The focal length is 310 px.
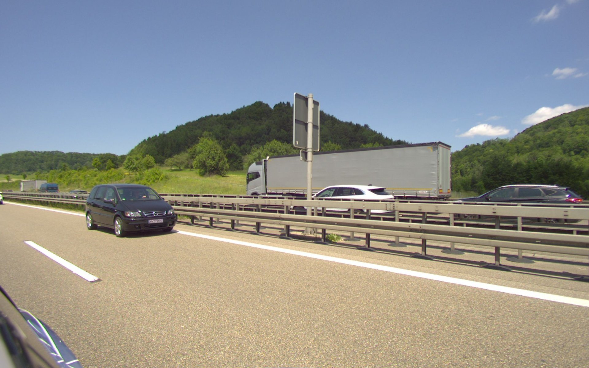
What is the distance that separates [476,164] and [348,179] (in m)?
7.50

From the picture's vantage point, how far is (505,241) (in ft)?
17.5

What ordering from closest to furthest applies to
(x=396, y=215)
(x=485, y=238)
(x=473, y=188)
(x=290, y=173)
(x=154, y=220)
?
1. (x=485, y=238)
2. (x=396, y=215)
3. (x=154, y=220)
4. (x=473, y=188)
5. (x=290, y=173)

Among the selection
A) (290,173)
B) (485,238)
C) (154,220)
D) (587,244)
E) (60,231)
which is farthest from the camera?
(290,173)

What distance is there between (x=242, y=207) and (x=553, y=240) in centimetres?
1000

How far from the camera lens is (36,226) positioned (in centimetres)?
1229

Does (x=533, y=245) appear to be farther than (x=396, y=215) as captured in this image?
No

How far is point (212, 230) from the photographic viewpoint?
36.7ft

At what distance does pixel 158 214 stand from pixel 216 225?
10.6 ft

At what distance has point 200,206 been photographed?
46.1 ft

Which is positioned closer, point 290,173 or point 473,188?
point 473,188

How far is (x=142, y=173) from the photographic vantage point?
77902mm

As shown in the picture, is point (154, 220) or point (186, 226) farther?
point (186, 226)

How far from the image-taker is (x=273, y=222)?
29.5ft

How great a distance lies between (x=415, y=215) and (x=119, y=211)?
8810 millimetres

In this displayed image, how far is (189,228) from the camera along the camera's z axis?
11511mm

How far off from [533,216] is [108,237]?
10537 mm

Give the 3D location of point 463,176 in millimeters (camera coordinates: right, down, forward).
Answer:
(9154, -320, 16099)

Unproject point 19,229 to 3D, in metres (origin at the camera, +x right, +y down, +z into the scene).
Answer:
(-10.13, 1.71, 11.47)

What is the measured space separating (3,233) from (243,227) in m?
8.08

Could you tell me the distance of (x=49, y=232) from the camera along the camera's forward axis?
10676mm

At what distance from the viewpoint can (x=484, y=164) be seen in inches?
692

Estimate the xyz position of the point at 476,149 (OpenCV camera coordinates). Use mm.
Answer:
(9586, -1673, 15733)
